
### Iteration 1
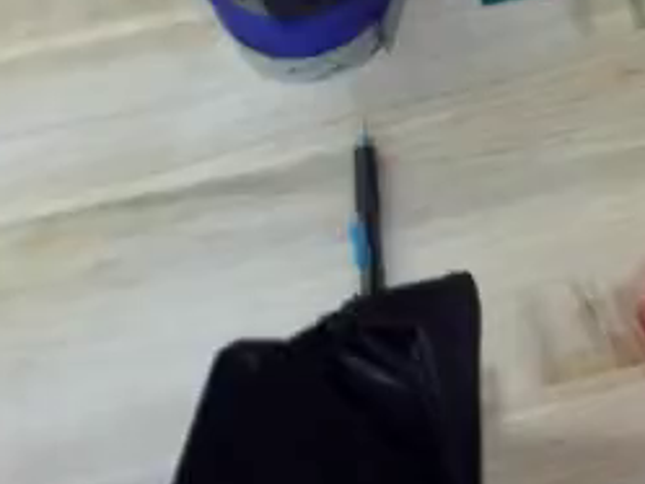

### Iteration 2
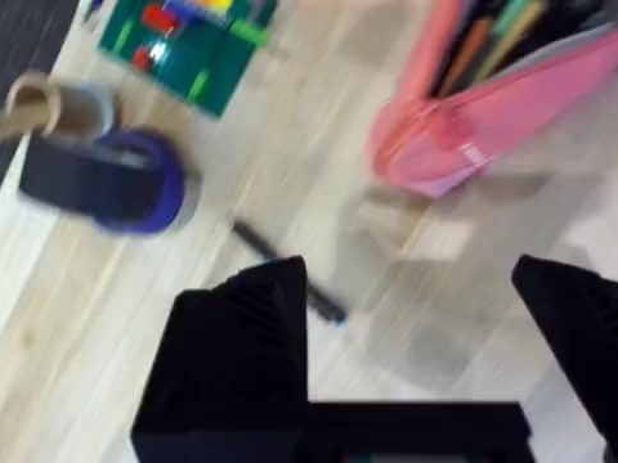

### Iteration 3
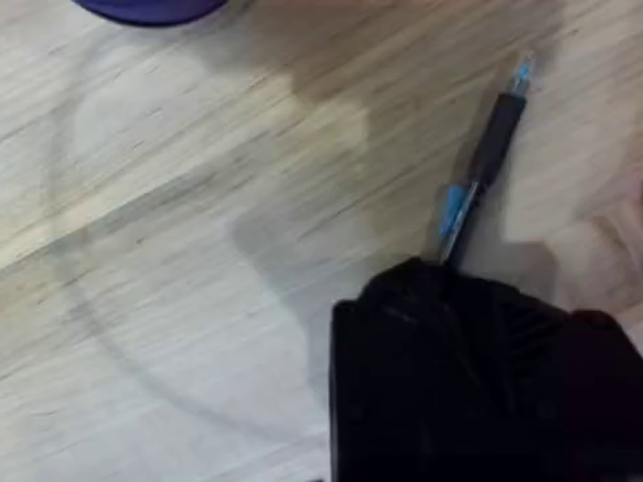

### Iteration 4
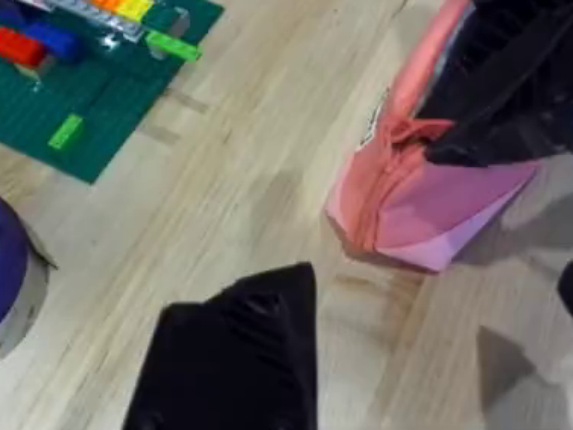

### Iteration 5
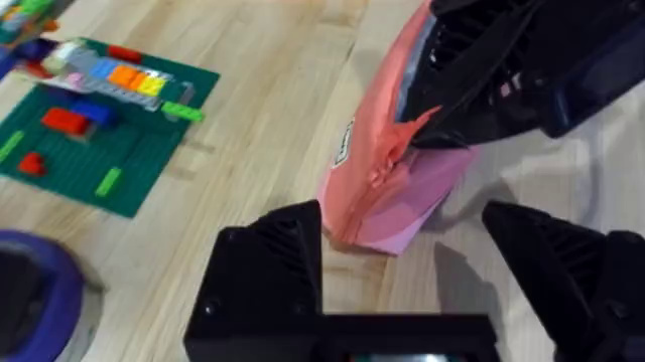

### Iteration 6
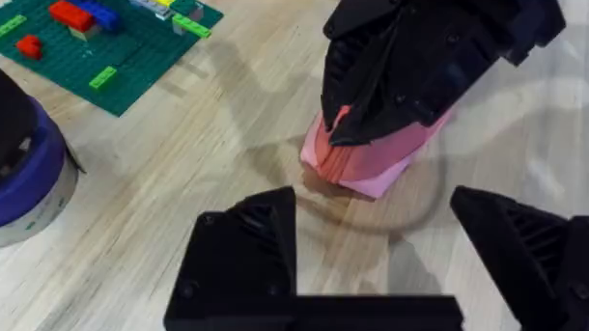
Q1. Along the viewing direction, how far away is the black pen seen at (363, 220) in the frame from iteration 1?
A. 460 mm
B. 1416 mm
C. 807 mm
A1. A

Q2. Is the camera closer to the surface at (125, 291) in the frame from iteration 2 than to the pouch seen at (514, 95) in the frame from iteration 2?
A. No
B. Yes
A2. A

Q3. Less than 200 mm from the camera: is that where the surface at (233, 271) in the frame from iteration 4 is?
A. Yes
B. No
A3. B

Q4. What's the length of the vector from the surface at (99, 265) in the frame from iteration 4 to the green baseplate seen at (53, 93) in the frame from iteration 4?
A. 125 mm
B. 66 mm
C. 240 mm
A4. A

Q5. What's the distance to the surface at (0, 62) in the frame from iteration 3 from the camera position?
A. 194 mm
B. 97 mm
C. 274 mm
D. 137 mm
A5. A

